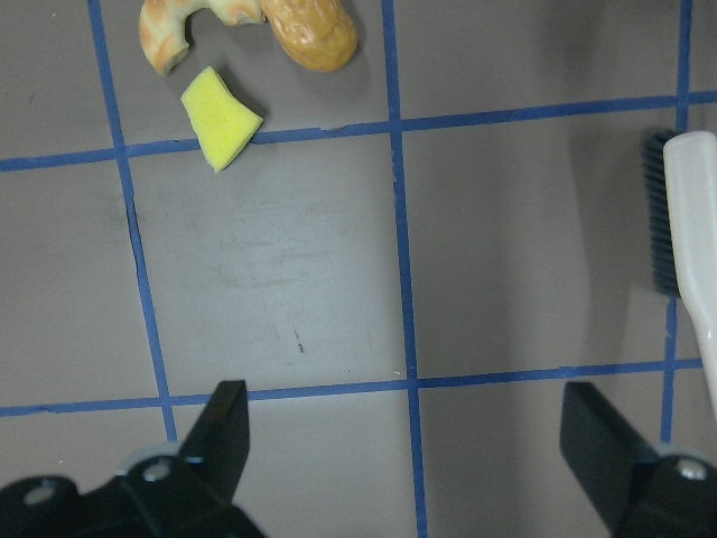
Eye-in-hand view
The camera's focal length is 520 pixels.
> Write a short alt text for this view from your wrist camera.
A robot gripper hovers over a grey surface marked with a grid of blue lines, with a few small items near the top and right edges.
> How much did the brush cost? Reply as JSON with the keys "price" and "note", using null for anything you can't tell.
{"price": null, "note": "The photo doesn't show what the brush cost, so I can't tell."}
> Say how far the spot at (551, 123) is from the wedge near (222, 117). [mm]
276mm
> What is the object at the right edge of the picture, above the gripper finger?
It's a brush with a white handle and dark bristles.
